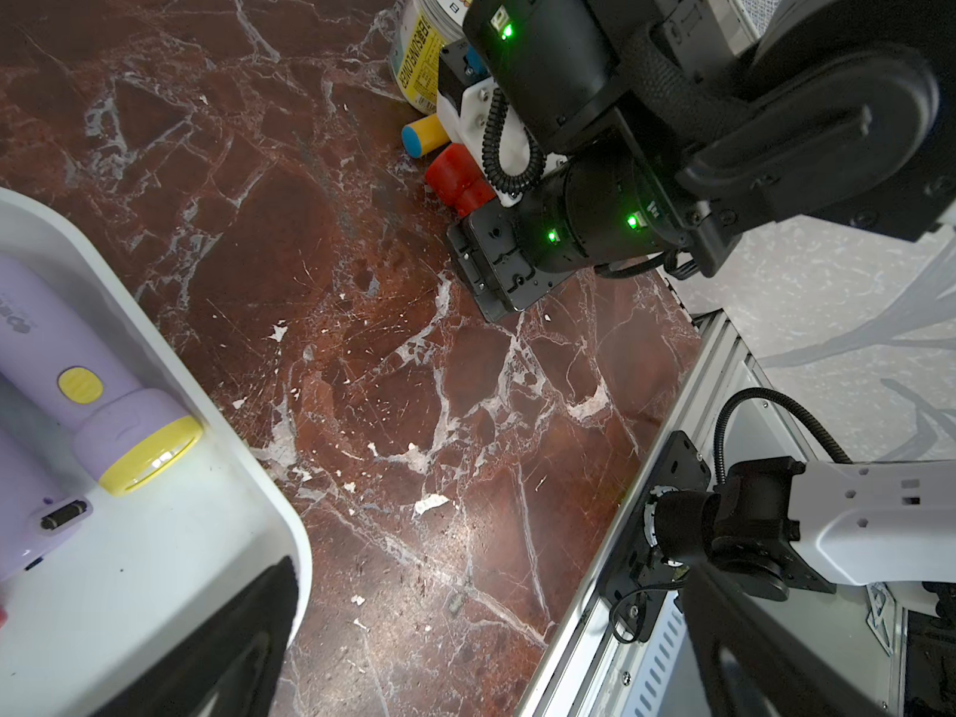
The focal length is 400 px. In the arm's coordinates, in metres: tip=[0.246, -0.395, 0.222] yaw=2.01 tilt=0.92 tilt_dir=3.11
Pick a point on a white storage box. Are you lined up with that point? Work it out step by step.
White storage box: pixel (170, 548)
Spot straight below the gripper: (326, 530)
Offset right in the picture ≈ -0.082 m
Offset up in the picture ≈ -0.006 m
Picture right, in the arm's axes = (cos(yaw), sin(yaw)) = (cos(2.01), sin(2.01)) = (-0.425, 0.905)
Picture up, in the arm's axes = (-sin(yaw), cos(yaw)) = (-0.905, -0.425)
Move = offset right · picture right + offset up · picture up = -0.082 · (-0.425, 0.905) + (-0.006) · (-0.905, -0.425) = (0.040, -0.072) m
Target = tip + move = (0.246, -0.395) + (0.040, -0.072) = (0.286, -0.467) m
Length of the move = √(0.040² + (-0.072)²) = 0.082 m
Lined up (within 0.02 m)? 0.082 ≥ 0.02, so no
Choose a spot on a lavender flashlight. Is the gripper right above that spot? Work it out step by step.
Lavender flashlight: pixel (130, 426)
Spot straight below the gripper: (326, 530)
Offset right in the picture ≈ -0.104 m
Offset up in the picture ≈ 0.050 m
Picture right, in the arm's axes = (cos(yaw), sin(yaw)) = (cos(2.01), sin(2.01)) = (-0.425, 0.905)
Picture up, in the arm's axes = (-sin(yaw), cos(yaw)) = (-0.905, -0.425)
Move = offset right · picture right + offset up · picture up = -0.104 · (-0.425, 0.905) + 0.050 · (-0.905, -0.425) = (-0.001, -0.115) m
Target = tip + move = (0.246, -0.395) + (-0.001, -0.115) = (0.245, -0.510) m
Length of the move = √((-0.001)² + (-0.115)²) = 0.115 m
Lined up (within 0.02 m)? 0.115 ≥ 0.02, so no
